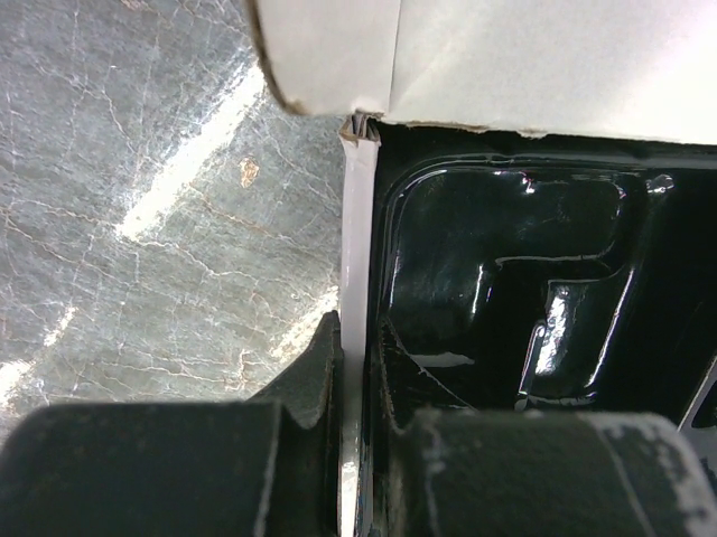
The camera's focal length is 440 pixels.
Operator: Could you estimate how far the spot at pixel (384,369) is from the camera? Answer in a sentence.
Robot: Its depth is about 96 mm.
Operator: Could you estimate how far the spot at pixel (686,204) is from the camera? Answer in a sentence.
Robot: Its depth is about 150 mm.
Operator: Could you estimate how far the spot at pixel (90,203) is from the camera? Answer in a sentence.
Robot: Its depth is about 151 mm.
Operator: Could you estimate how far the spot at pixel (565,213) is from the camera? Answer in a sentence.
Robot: Its depth is about 155 mm.
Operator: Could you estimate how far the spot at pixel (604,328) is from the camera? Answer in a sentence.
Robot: Its depth is about 171 mm.
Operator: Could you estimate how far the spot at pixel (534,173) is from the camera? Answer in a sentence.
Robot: Its depth is about 148 mm.
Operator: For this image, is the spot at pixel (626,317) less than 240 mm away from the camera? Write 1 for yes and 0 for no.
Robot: 1
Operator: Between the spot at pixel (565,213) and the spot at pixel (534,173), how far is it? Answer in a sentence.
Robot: It's about 19 mm.
